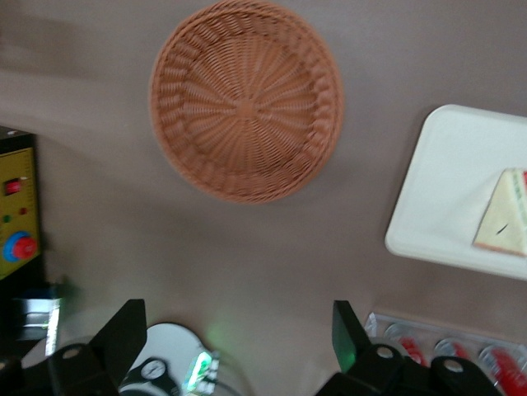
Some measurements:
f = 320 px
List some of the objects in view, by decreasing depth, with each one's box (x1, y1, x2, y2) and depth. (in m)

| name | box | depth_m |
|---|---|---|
| red can | [385, 323, 428, 366] | 0.633 |
| clear plastic container | [365, 313, 527, 396] | 0.597 |
| red can | [480, 346, 527, 396] | 0.584 |
| yellow control box | [0, 148, 40, 280] | 0.583 |
| white tray | [385, 105, 527, 280] | 0.518 |
| round wicker basket | [151, 0, 343, 203] | 0.508 |

